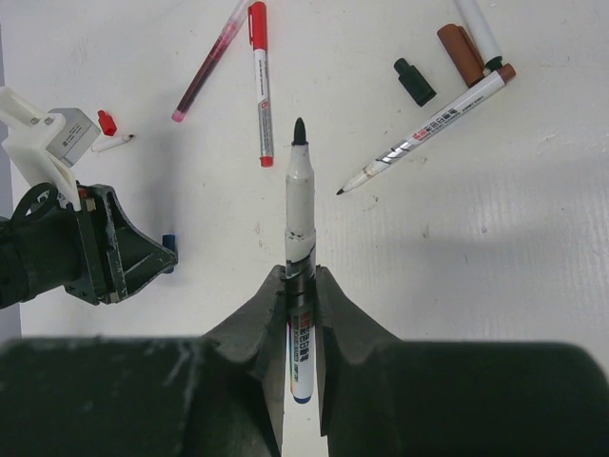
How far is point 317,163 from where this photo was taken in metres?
0.294

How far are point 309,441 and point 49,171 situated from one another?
0.292m

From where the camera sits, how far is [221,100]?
35.1cm

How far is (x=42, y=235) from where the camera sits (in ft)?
0.891

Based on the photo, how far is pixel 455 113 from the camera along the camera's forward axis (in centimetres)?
23.0

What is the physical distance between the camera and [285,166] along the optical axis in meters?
0.312

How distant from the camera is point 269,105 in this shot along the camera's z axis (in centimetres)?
31.8

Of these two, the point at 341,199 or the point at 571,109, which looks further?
the point at 341,199

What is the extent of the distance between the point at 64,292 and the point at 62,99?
0.280m

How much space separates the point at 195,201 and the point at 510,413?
37.1 cm

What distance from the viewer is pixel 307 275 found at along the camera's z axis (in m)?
0.124

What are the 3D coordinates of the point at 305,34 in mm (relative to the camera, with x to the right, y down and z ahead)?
(0, -159, 298)

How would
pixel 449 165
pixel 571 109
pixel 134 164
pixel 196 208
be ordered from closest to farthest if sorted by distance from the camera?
pixel 571 109
pixel 449 165
pixel 196 208
pixel 134 164

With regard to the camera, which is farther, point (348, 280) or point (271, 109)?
point (271, 109)

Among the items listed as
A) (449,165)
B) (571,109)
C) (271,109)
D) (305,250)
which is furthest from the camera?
(271,109)

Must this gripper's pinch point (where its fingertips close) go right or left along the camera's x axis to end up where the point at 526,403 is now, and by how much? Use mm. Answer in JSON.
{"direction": "right", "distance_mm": 20}

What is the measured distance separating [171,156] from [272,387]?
0.364 m

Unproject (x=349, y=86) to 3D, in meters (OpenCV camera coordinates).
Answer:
(0.033, -0.109, 0.277)

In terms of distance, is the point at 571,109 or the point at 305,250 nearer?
the point at 305,250

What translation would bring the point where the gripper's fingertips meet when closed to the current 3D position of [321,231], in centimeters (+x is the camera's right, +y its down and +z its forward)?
(1.3, -1.7, 14.5)

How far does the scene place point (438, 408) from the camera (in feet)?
0.101

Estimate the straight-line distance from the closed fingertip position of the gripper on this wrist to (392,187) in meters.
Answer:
0.137

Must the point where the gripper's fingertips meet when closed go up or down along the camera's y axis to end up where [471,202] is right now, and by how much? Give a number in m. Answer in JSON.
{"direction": "up", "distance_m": 0.036}

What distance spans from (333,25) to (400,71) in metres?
0.075

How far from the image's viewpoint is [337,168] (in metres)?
0.285

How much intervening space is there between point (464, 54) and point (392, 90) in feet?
0.168

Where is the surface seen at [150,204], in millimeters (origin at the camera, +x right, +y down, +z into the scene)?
(-175, -30, 416)
